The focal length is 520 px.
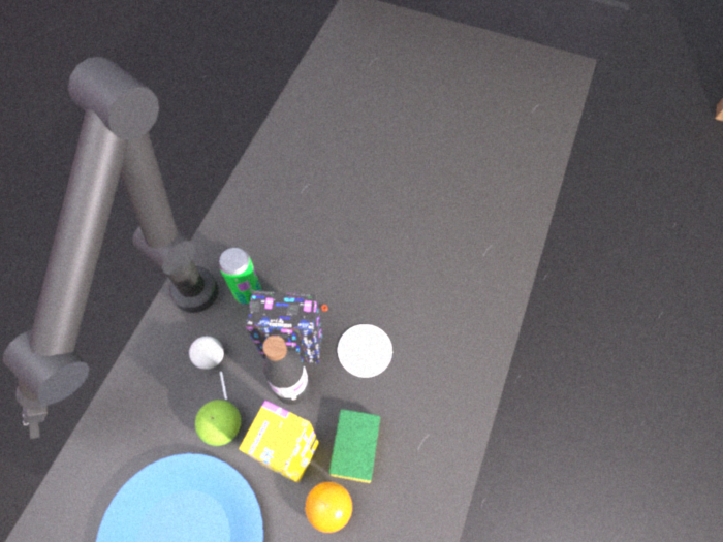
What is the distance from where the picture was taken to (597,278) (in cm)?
177.0

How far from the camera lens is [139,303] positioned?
1.705m

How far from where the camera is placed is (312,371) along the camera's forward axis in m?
0.917

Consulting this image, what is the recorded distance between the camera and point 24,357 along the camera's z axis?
1.953 ft

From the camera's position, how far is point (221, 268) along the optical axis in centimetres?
85.8

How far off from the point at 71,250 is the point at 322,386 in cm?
47.2

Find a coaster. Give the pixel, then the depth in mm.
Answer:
(365, 350), 932 mm

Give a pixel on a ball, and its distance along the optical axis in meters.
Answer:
(206,352), 0.873 meters

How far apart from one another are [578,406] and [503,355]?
799mm

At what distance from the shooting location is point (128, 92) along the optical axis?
1.815ft

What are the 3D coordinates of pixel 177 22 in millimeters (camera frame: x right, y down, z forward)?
(-813, -1095, 2304)

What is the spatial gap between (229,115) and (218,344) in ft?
4.657

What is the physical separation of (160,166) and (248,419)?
137.6 centimetres

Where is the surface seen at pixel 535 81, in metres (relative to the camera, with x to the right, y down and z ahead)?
(0.407, -0.444, 1.237)

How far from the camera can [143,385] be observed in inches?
35.47

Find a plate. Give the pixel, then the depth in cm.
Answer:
(180,531), 79.6 cm

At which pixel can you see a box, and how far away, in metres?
[286, 322], 0.785 metres

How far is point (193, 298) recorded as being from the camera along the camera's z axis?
3.079 ft

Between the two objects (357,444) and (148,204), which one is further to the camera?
(357,444)

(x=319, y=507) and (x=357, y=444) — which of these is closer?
(x=319, y=507)

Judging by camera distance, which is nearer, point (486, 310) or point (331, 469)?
point (331, 469)
